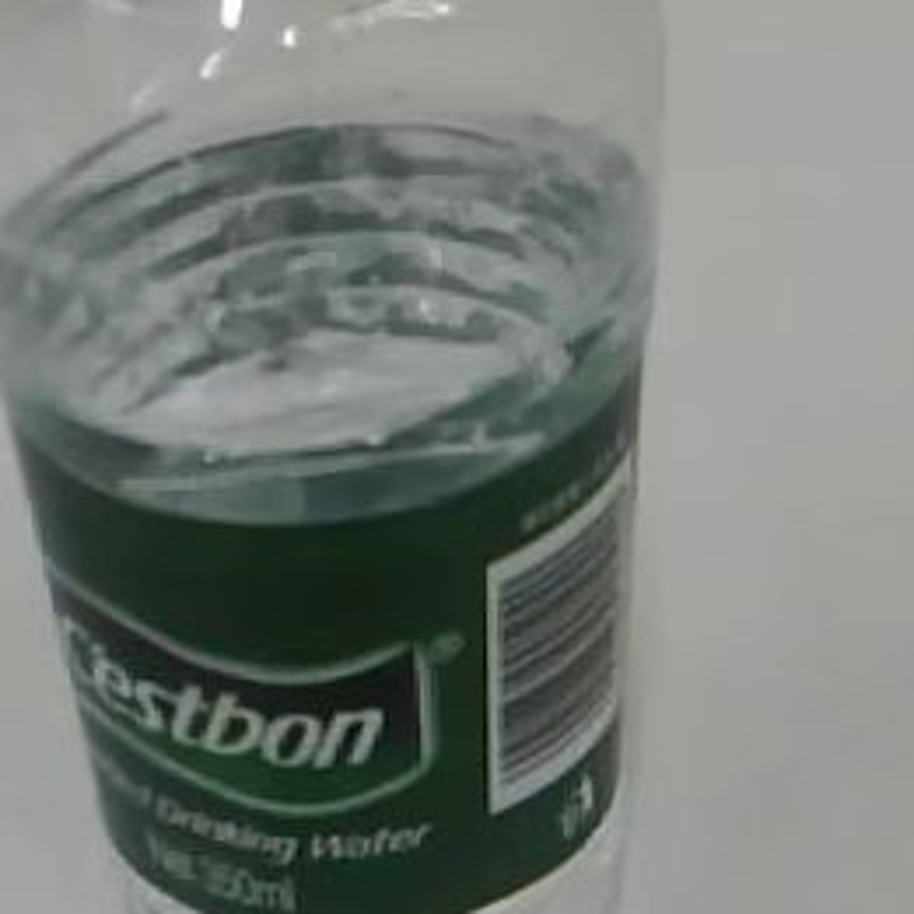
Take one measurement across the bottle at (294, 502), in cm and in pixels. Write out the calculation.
Physical span ≈ 5.1 cm
Edge pixels: (29, 502), (632, 502)
Span in pixels = 632 - 29 = 603 px
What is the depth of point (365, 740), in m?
0.143
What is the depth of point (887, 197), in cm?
30.7
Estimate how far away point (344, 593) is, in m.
0.131
